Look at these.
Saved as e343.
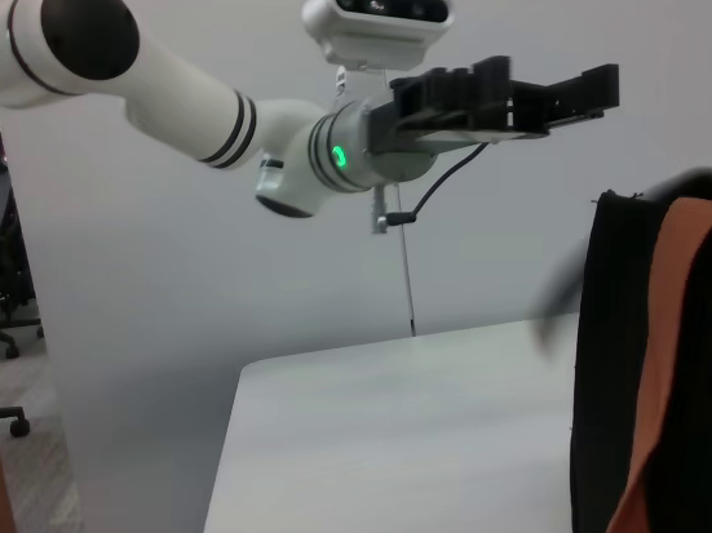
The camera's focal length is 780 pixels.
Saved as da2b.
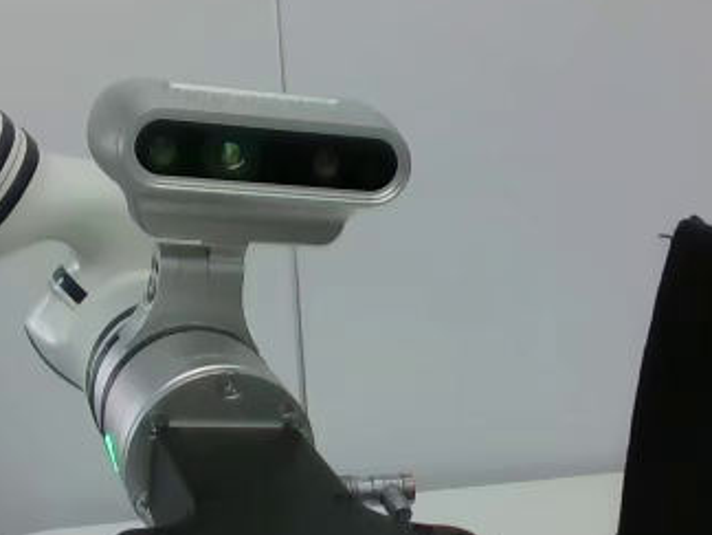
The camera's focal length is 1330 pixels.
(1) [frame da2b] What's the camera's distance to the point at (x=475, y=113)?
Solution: 85.7 cm.
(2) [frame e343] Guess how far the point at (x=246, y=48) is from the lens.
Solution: 81.9 cm.
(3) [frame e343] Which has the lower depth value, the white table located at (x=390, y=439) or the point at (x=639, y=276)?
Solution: The point at (x=639, y=276).
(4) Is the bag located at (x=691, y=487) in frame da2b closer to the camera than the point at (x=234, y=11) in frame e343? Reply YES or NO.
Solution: YES.
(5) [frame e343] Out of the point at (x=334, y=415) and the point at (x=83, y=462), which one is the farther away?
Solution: The point at (x=83, y=462).
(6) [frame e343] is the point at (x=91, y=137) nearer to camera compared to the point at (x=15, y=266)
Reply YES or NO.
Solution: YES.
